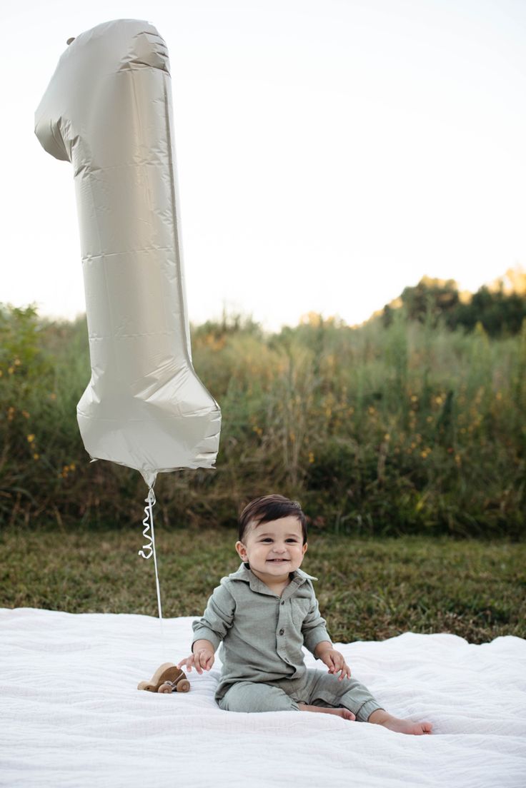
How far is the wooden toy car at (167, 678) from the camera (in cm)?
237.1
